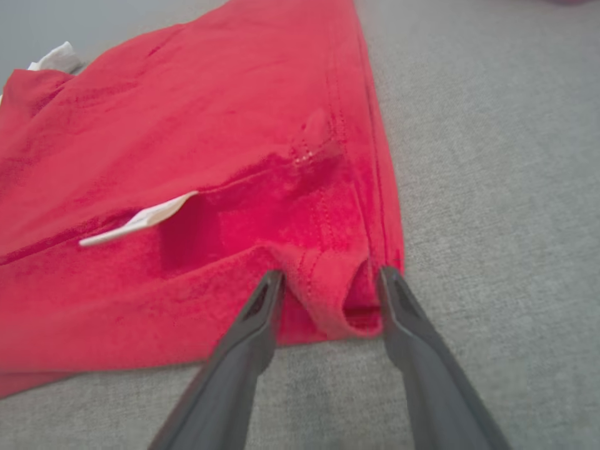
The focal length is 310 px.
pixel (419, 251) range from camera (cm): 10.4
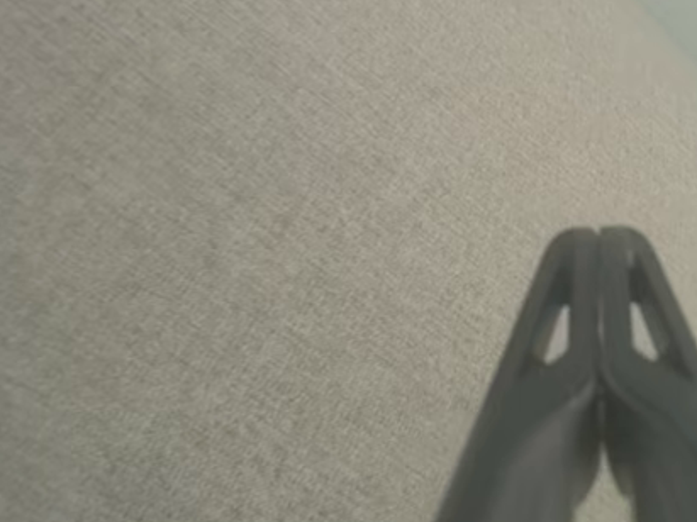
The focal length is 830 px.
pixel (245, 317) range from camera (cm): 20.7
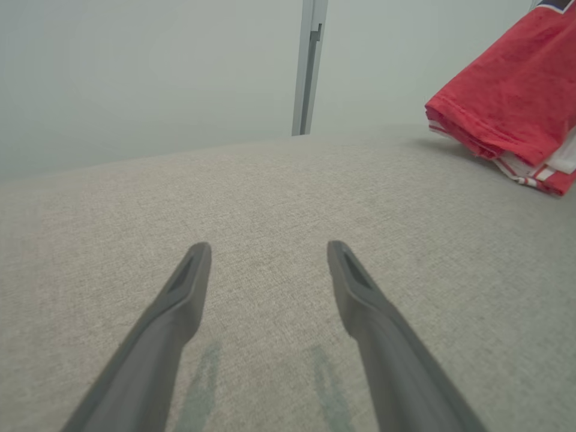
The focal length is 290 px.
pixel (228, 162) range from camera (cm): 30.6
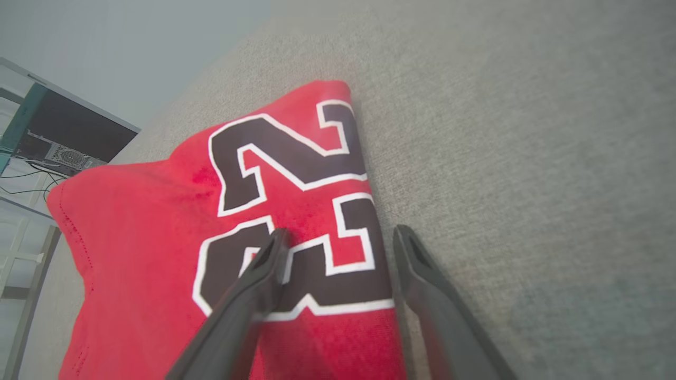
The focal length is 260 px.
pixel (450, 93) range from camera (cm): 10.3
